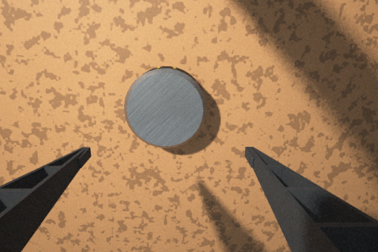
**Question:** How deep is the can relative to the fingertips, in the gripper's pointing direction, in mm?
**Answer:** About 93 mm along the axis.

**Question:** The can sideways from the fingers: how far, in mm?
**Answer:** 9 mm to the left.

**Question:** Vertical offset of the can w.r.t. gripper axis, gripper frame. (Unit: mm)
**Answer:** Target offset 4 mm up.

